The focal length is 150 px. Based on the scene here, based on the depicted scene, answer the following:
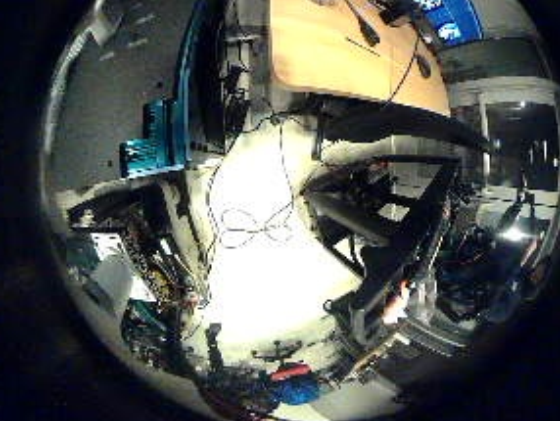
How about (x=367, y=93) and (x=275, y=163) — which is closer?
(x=367, y=93)

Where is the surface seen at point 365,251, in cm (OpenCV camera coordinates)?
(23.4, 13.1, 38.5)

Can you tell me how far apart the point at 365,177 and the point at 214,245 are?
1233 mm

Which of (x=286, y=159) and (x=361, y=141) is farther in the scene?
(x=286, y=159)

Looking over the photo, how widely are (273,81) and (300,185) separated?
0.95 m

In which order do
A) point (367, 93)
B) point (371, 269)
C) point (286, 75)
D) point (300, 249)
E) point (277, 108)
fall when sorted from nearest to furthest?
point (286, 75), point (367, 93), point (371, 269), point (277, 108), point (300, 249)

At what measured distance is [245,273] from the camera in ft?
4.11

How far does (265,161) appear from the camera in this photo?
99.2cm

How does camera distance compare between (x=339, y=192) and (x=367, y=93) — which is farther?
(x=339, y=192)

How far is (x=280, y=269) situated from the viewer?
134.6cm

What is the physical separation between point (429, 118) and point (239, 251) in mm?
1302

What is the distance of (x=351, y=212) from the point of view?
1.840 ft

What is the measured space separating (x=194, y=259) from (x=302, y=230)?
0.83 m

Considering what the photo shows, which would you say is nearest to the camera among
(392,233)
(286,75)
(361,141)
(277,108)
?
(286,75)

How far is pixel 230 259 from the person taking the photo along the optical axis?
1.17 meters

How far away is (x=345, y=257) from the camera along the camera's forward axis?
89.8 cm

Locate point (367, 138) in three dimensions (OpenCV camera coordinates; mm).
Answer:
(381, -301, 514)

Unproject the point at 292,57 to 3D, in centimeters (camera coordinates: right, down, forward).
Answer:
(1.0, -24.8, 15.7)

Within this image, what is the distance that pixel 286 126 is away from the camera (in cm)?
94.4

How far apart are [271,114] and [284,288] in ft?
5.08

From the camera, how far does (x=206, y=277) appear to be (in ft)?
3.26

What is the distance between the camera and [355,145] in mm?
1157

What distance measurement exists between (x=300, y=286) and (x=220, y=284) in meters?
0.77
